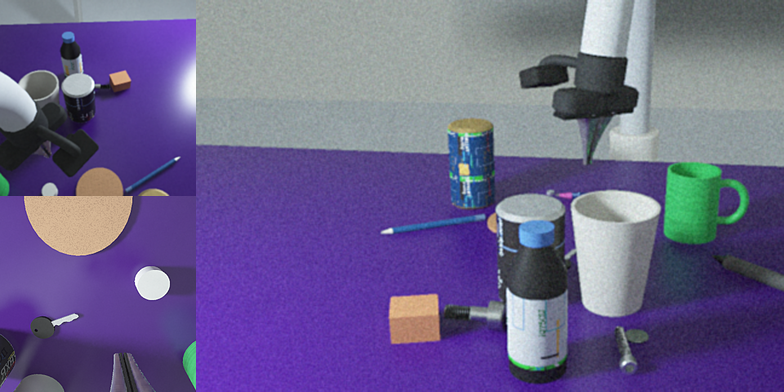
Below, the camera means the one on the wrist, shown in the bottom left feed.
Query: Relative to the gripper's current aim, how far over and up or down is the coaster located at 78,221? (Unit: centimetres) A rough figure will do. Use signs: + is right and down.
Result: -3, -6
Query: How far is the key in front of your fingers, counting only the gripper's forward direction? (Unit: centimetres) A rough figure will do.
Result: 10
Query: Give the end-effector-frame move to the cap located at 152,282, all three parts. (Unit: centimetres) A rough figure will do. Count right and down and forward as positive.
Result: 4, -1, 8
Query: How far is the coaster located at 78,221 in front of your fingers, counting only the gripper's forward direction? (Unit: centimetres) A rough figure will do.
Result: 11
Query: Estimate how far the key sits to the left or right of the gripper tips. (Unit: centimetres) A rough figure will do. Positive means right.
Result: -6
